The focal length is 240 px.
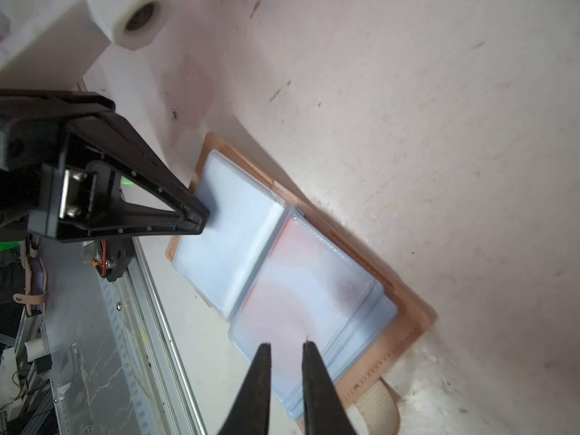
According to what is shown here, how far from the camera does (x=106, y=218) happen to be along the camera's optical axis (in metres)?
0.146

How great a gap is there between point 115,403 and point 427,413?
38.3 centimetres

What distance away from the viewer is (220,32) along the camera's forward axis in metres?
0.169

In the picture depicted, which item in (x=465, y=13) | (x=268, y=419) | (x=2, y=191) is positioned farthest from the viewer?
(x=2, y=191)

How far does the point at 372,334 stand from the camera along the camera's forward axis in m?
0.113

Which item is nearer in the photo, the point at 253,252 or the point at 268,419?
the point at 268,419

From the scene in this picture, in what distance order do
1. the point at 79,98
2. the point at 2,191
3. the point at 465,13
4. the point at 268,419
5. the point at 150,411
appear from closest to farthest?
the point at 268,419 < the point at 465,13 < the point at 2,191 < the point at 79,98 < the point at 150,411

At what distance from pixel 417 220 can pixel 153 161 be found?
145 mm

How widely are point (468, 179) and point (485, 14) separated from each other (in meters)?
0.055

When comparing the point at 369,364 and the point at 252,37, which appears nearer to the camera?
the point at 369,364

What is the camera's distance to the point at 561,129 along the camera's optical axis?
0.080 m

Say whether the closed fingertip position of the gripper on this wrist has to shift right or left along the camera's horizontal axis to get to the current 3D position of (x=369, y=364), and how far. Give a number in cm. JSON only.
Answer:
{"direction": "right", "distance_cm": 4.0}

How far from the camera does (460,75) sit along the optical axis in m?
0.093

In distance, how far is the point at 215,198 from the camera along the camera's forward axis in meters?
0.155

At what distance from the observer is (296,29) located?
0.437 ft

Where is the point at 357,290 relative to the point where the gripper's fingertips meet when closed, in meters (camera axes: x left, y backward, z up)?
(-0.034, -0.020, 0.018)

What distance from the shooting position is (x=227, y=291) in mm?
161

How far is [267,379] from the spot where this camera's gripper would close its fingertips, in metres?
0.020

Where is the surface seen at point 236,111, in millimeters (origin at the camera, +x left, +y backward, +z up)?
(37, -165, 67)

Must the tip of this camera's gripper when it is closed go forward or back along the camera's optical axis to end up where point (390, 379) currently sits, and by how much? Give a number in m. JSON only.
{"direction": "forward", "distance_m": 0.023}

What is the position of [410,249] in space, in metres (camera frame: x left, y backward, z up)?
(-0.053, -0.108, -0.013)

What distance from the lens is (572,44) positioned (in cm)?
7.7

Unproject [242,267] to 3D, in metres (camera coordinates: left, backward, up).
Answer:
(0.030, -0.153, -0.030)

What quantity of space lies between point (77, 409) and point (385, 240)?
0.599 metres

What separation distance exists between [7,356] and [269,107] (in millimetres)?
1013

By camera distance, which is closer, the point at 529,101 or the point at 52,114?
the point at 529,101

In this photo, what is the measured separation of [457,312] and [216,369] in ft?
0.584
